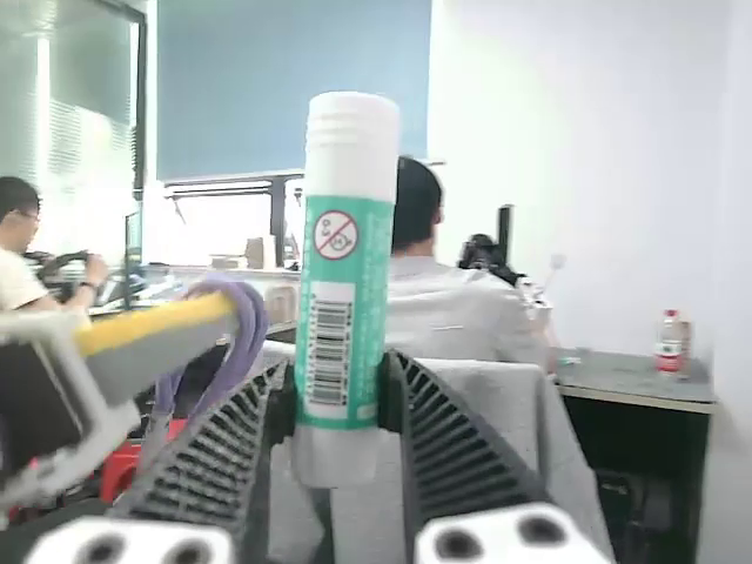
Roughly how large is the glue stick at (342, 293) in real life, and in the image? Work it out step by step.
True size: about 9.3 cm
Endpoints: (330, 486), (355, 92)
Size in pixels = sqrt((355 - 330)^2 + (486 - 92)^2) = 395 px
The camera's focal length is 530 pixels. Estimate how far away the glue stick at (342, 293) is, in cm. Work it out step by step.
Distance = focal length * true size / size in pixels = 530 * 9.3 / 395 = 12.5 cm
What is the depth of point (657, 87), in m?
1.827
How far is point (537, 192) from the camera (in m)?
2.087
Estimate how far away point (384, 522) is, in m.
0.666
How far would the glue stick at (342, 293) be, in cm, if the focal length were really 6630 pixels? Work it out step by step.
Distance = focal length * true size / size in pixels = 6630 * 9.3 / 395 = 156.1 cm
